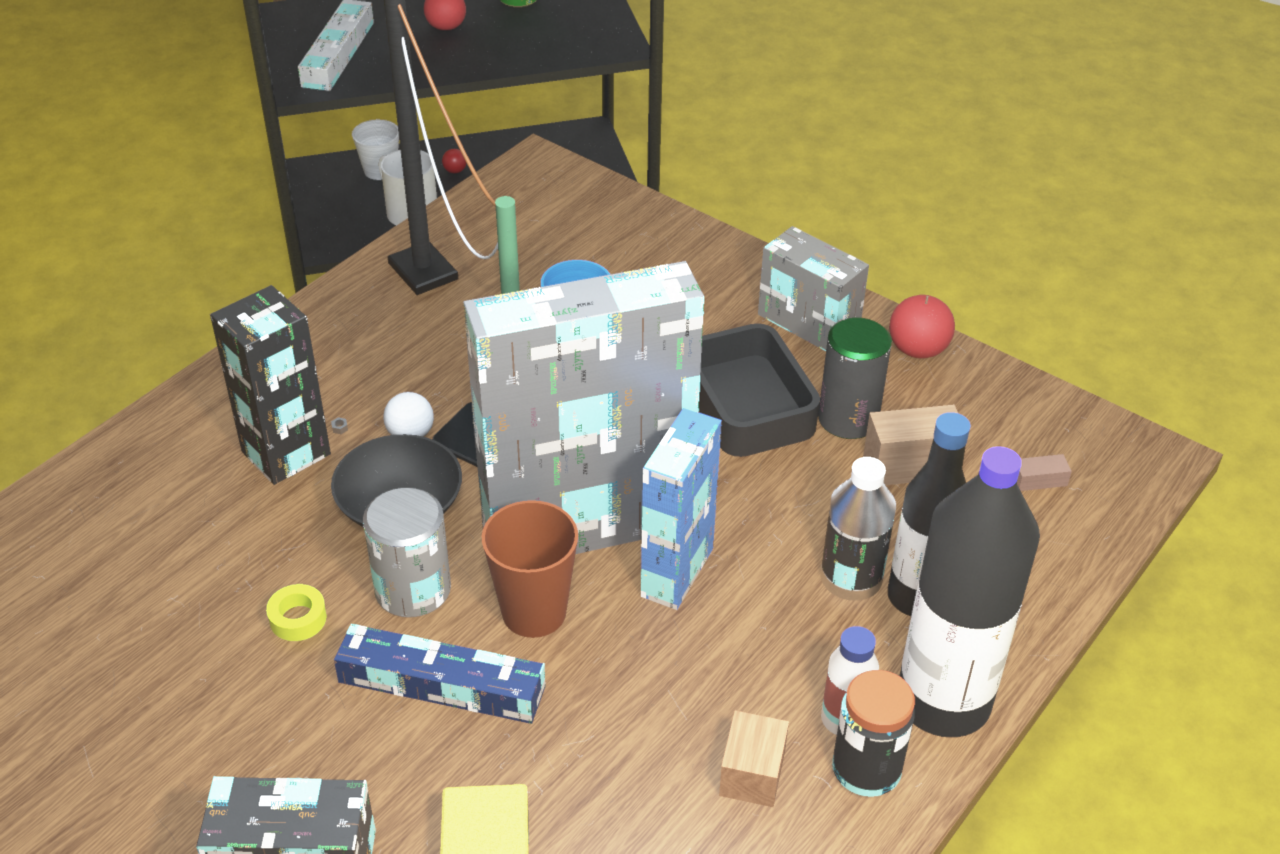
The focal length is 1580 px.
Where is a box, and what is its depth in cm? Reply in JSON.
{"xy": [810, 285], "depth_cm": 176.3}
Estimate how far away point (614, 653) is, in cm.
149.3
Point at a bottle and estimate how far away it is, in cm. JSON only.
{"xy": [858, 533], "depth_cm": 147.5}
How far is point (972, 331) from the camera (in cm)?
300.0
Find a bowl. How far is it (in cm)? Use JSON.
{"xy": [394, 470], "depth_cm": 164.9}
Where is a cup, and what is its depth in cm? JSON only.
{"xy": [531, 548], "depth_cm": 151.4}
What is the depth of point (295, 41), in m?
2.524
